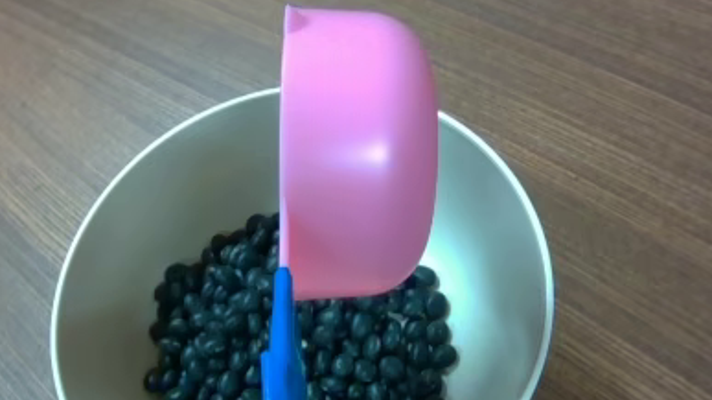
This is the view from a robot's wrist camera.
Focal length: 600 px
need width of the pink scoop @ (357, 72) 1.4 inches
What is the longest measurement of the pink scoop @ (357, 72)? 2.7 inches
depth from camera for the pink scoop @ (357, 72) 5.1 inches
